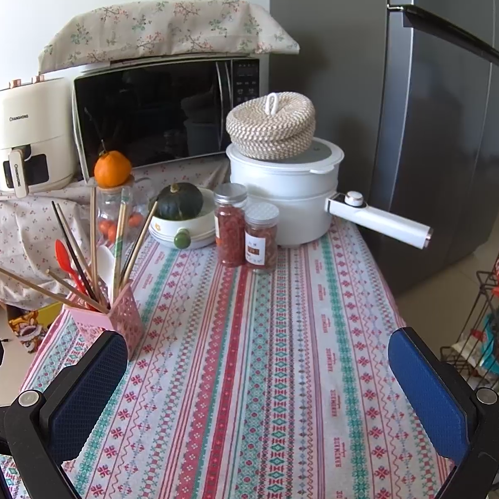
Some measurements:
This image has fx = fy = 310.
(1) how far apart the white bowl @ x=186, y=230 and the holder @ x=109, y=318
A: 57.6 centimeters B: 26.5 centimeters C: 12.2 centimeters D: 5.6 centimeters
Solution: B: 26.5 centimeters
(2) how far apart the grey refrigerator @ x=425, y=103 and the woven round basket @ x=271, y=126
A: 19.4 centimeters B: 37.8 centimeters
Solution: B: 37.8 centimeters
(3) how far apart the long handle @ x=383, y=219 and the dark green squash @ x=179, y=201
A: 19.4 centimeters B: 39.3 centimeters
Solution: B: 39.3 centimeters
(4) What's the minimum gripper opening that fits around the dark green squash?
A: 97.8 centimeters B: 20.8 centimeters C: 45.1 centimeters D: 9.6 centimeters
Solution: D: 9.6 centimeters
